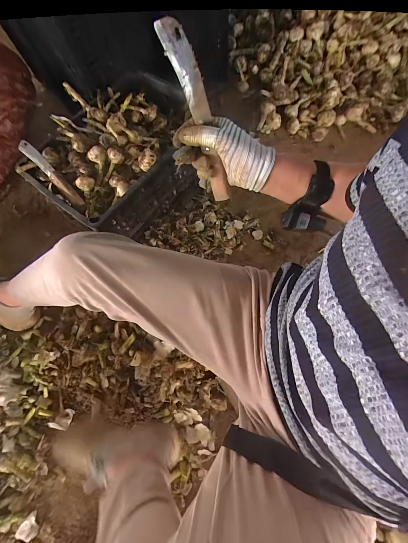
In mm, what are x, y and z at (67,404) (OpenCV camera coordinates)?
(-348, 341, 645)

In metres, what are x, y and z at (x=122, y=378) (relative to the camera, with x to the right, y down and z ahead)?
(-0.198, 0.260, 0.613)

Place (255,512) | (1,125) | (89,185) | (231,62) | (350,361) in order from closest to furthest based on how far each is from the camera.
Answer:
(350,361) < (255,512) < (89,185) < (1,125) < (231,62)

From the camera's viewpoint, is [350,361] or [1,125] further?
[1,125]

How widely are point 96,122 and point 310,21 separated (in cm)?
85.8

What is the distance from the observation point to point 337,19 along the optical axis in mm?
888

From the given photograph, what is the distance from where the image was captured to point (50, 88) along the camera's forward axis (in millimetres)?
979

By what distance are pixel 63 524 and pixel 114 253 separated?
64.9 cm

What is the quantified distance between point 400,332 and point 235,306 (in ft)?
0.776

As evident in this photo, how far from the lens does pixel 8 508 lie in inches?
22.34

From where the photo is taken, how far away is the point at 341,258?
0.221 m

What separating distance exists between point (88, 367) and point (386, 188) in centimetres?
68.8

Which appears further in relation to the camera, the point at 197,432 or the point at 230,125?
the point at 197,432

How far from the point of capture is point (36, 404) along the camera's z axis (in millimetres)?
624

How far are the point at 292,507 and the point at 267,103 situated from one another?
103.6cm

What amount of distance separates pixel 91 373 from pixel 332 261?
0.624m

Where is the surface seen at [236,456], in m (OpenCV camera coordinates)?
(0.040, 0.226, 0.308)

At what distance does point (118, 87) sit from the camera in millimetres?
769

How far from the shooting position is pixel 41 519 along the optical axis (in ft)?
1.861

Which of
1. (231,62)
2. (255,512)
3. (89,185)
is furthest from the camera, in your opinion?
(231,62)

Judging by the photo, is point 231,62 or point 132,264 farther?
point 231,62

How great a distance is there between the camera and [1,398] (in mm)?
623

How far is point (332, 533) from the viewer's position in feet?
0.852
